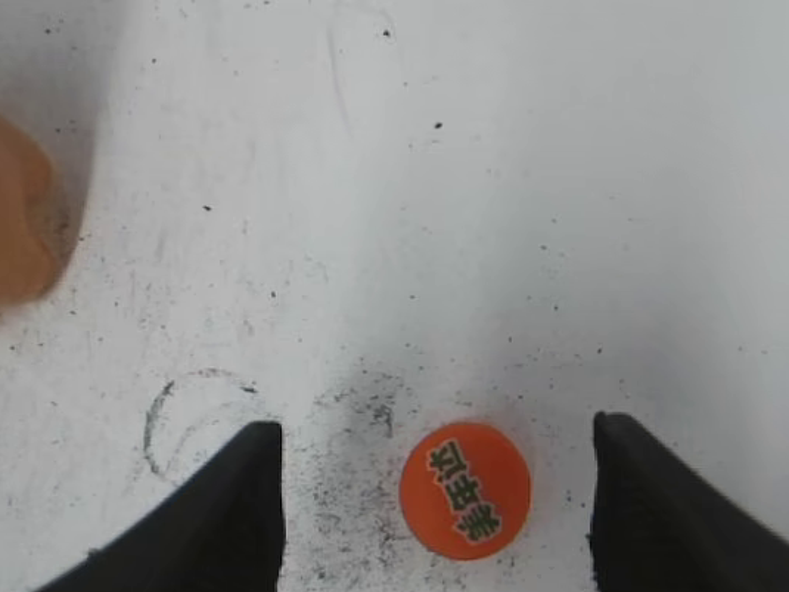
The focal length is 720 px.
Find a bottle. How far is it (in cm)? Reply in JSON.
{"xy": [8, 222], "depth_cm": 15.5}
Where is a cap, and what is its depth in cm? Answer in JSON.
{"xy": [465, 492], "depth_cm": 15.4}
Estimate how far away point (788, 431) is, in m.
0.16
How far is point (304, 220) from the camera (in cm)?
17.9
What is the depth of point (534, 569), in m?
0.16
